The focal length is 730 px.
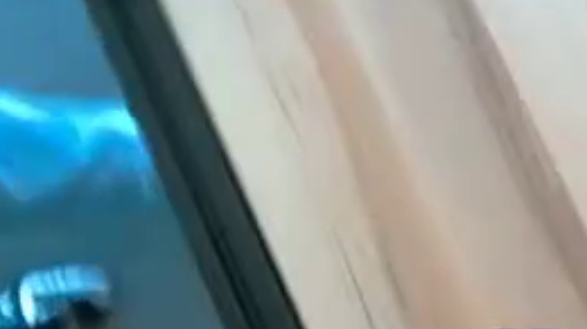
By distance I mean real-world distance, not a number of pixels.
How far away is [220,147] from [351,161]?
4.2cm

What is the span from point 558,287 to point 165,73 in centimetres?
14.3

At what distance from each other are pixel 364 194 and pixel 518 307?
0.198 ft

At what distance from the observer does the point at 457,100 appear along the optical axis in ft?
0.77

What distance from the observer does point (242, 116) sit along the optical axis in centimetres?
24.5

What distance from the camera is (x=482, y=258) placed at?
22.4 cm

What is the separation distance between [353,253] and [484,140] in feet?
0.18

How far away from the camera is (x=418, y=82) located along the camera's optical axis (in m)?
0.24

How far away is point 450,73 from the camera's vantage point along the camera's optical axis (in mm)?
238

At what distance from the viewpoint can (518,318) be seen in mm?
219

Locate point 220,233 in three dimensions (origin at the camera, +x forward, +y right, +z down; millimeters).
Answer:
(241, -22, 22)

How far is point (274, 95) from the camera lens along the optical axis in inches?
9.64

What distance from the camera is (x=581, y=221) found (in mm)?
222

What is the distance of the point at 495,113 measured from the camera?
233mm

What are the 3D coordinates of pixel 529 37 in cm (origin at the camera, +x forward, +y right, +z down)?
(23.6, 7.8, -4.3)

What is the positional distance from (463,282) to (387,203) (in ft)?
0.12

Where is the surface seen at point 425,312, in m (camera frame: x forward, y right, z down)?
(0.224, 0.041, 0.046)

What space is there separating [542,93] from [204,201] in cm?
11.4
